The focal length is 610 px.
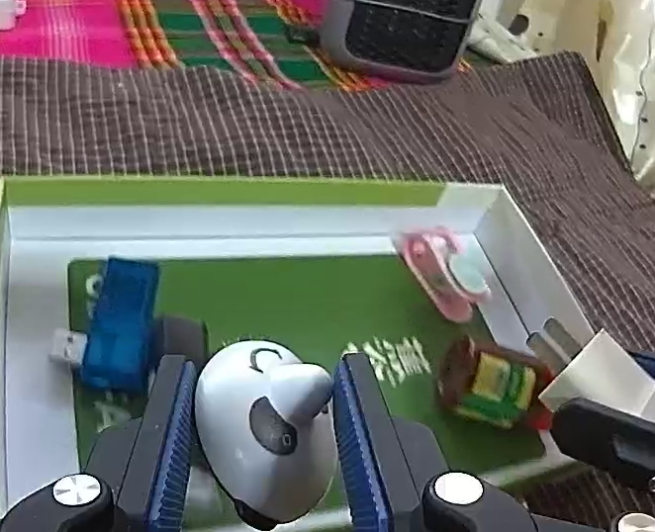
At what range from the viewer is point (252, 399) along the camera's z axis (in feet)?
0.41

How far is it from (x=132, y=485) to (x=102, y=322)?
0.438 ft

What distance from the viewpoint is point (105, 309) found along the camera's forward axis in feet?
0.68

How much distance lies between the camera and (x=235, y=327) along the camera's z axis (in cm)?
24.1

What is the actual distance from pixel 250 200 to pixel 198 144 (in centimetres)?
7.0

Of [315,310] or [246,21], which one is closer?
[315,310]

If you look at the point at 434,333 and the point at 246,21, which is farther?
the point at 246,21

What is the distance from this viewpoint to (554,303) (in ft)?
0.90

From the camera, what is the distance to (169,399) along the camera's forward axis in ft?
0.34

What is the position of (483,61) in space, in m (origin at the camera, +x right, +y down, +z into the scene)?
(0.154, -0.193, 0.551)

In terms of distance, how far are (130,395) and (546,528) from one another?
161 mm

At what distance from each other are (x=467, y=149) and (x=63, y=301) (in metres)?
0.26

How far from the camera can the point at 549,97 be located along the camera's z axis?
18.53 inches

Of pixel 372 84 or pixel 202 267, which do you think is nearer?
pixel 202 267

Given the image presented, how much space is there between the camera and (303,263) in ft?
0.90

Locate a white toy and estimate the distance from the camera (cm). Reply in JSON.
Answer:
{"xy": [266, 433], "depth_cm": 12.3}

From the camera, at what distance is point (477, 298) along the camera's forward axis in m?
0.27

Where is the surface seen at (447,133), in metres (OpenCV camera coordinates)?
(0.080, -0.085, 0.388)
